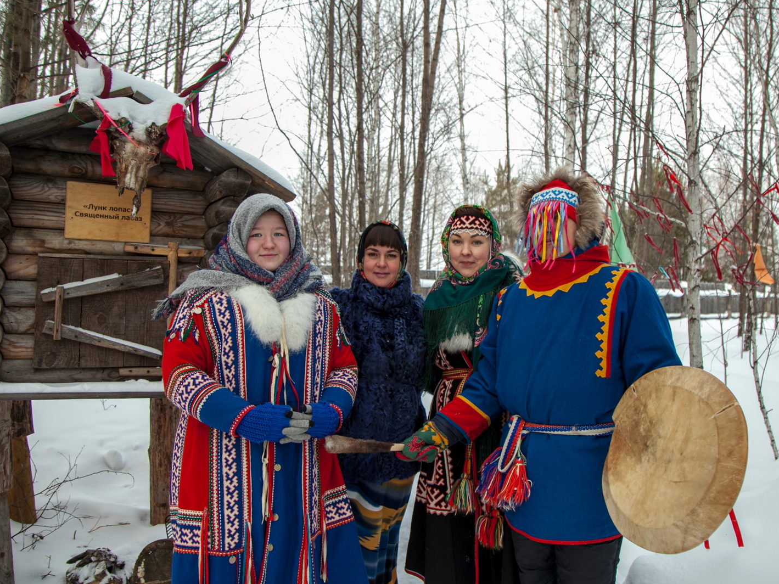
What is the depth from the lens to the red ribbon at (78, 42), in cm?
250.8
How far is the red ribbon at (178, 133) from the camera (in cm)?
262.5
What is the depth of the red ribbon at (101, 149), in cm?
255.7
